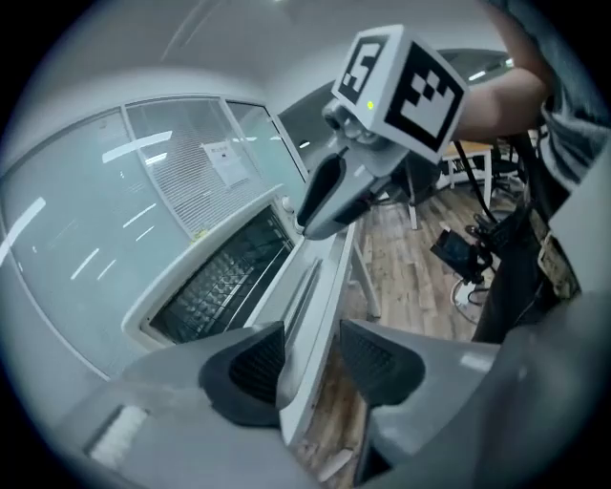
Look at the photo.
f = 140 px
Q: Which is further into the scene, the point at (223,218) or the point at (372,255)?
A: the point at (372,255)
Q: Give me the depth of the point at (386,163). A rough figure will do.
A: 8 cm
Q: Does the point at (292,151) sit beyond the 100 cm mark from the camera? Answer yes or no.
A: yes
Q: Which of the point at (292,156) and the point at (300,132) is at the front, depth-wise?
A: the point at (292,156)
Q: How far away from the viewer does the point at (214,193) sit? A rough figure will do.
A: 104 cm
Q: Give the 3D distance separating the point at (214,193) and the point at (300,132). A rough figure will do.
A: 369 cm
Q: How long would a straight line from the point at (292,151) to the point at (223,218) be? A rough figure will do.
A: 175 cm
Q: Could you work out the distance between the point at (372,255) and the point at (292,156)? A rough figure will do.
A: 198 cm
